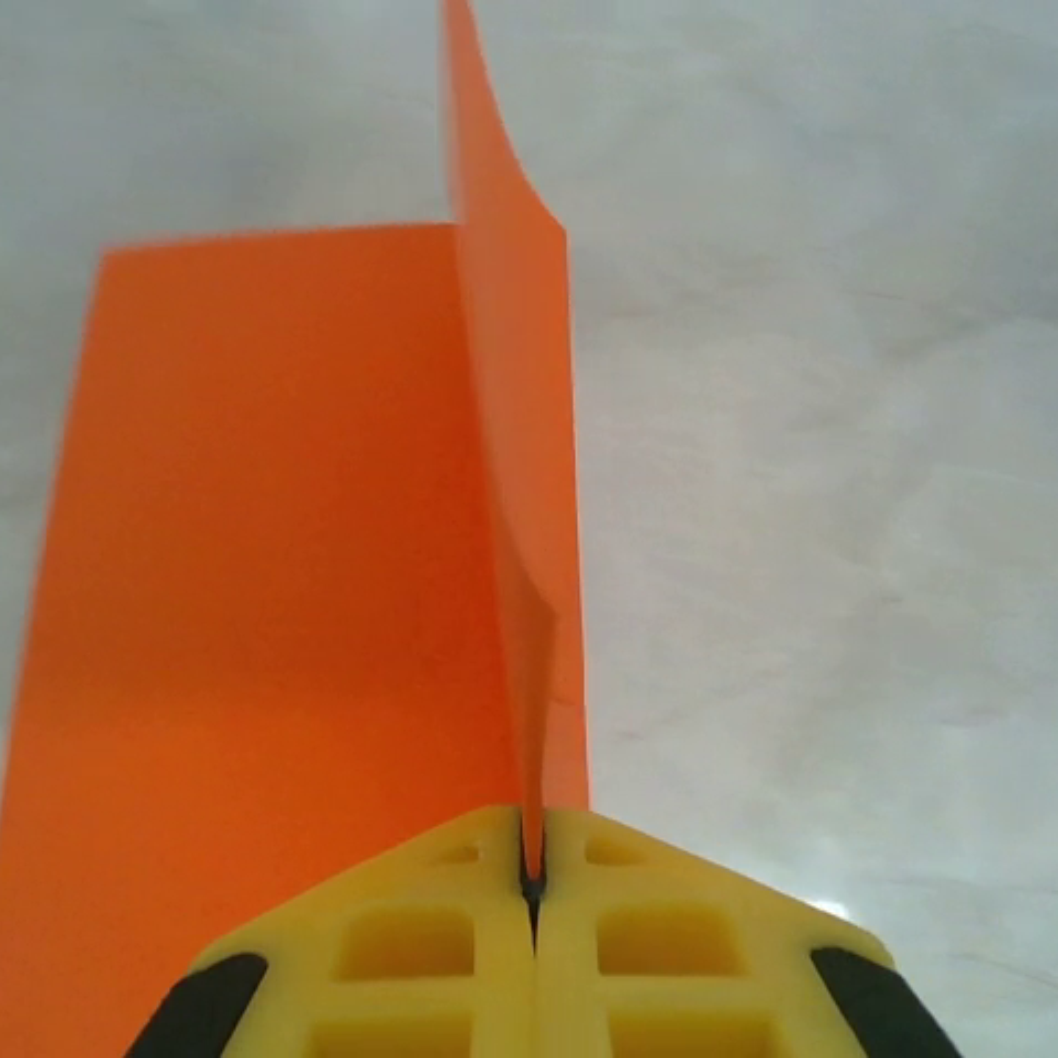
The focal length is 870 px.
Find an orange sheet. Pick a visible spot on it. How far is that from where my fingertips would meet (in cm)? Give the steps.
Where the fingertips would meet: at (535, 859), depth ≈ 9.3 cm
Orange sheet: at (267, 673), depth ≈ 23.3 cm
Forward = object depth − fingertip depth = 23.3 − 9.3 = 14.0 cm
Right of the fingertips ≈ -7.1 cm
Down from the fingertips ≈ 0.3 cm
Distance = √(forward² + right² + down²) = √(14.0² + (-7.1)² + 0.3²) = 15.7 cm
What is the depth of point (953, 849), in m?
0.28
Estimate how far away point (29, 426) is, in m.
0.23
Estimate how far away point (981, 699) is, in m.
0.29
